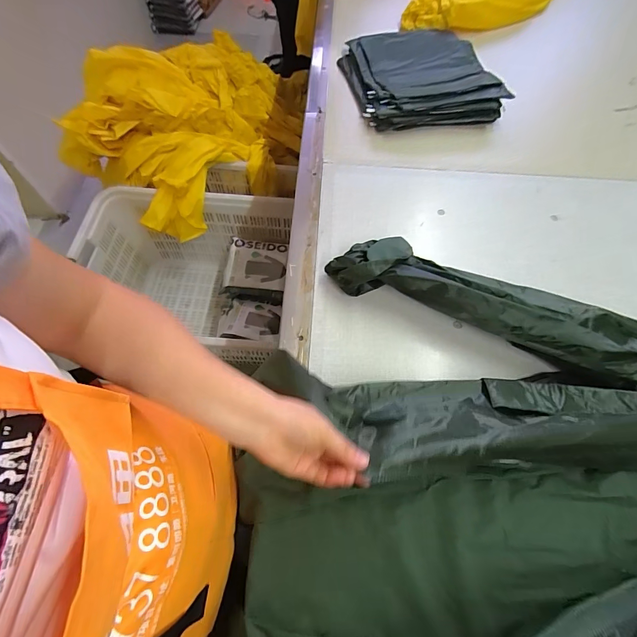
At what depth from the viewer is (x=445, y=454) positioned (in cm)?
33.8

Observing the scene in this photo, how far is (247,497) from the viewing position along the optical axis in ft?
1.442

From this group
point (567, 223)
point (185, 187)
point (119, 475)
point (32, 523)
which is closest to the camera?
point (32, 523)

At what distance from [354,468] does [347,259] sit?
1.029ft

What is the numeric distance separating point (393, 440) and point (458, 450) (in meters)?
0.065

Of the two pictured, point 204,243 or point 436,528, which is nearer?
point 436,528

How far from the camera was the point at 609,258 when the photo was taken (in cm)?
62.9

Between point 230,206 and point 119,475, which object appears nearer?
point 119,475

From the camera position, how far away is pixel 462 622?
375 millimetres

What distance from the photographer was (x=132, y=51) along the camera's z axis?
48.48 inches

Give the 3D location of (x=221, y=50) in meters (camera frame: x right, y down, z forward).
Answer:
(-0.375, -1.035, 1.311)

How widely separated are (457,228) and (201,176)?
2.941 feet

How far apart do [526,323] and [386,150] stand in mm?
480

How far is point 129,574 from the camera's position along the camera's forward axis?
0.903 feet

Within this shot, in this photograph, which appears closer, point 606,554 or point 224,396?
point 224,396

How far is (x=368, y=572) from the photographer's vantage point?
0.399 metres

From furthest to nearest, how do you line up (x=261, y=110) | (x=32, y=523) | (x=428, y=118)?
(x=261, y=110), (x=428, y=118), (x=32, y=523)

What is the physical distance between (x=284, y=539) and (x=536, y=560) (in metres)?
0.304

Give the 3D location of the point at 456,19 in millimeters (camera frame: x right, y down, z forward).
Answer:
(373, -809, 917)

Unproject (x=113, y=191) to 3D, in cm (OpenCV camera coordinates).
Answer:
(-73.9, -45.8, 122.2)

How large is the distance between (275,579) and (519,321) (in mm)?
443

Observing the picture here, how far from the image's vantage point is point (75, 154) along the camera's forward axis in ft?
4.052

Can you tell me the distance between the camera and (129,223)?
1.323 meters
